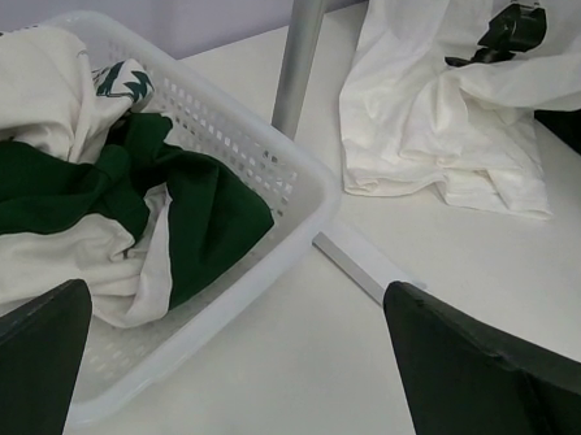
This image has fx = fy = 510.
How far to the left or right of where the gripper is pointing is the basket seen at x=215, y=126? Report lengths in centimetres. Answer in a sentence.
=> With respect to the gripper tips, the lateral displacement of the basket is 2.8 centimeters left.
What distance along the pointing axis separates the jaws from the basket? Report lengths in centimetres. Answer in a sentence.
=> The approach depth from the fingertips to the basket is about 27.5 centimeters.
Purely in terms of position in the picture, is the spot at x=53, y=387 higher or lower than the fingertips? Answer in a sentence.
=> In the picture, the spot at x=53, y=387 appears lower than the fingertips.
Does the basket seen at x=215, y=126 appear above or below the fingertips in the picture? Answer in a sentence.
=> In the picture, the basket seen at x=215, y=126 is above the fingertips.
